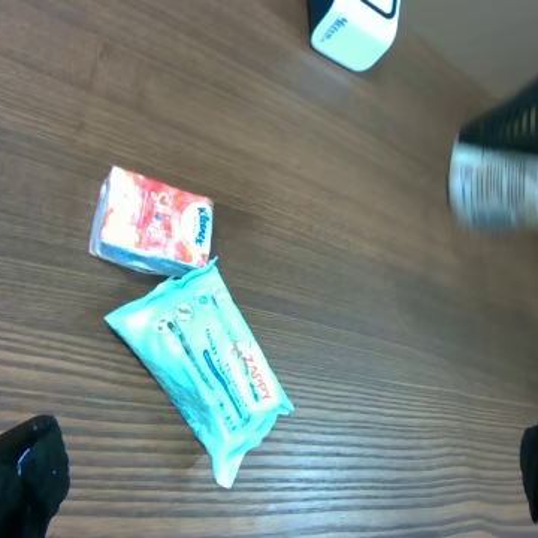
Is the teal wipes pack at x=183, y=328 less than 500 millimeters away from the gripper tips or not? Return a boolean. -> True
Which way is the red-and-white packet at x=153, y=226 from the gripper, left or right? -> Left.
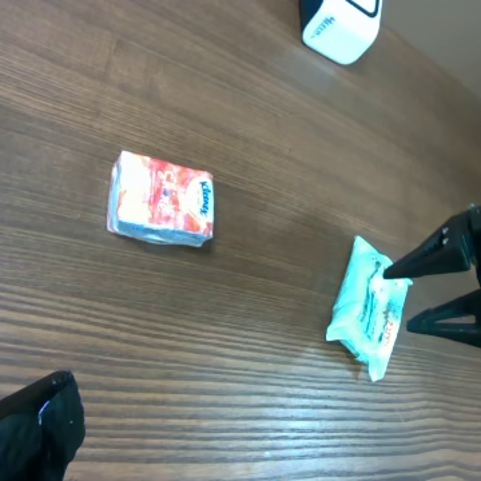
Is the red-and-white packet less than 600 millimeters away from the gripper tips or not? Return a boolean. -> True
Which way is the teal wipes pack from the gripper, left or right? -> Right.
